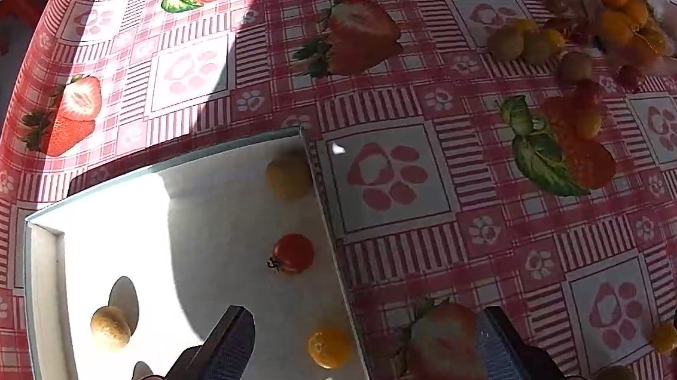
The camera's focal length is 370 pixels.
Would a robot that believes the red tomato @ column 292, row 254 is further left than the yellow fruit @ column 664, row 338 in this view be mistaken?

no

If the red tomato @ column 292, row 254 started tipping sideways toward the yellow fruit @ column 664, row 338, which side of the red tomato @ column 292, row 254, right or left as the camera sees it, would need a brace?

right

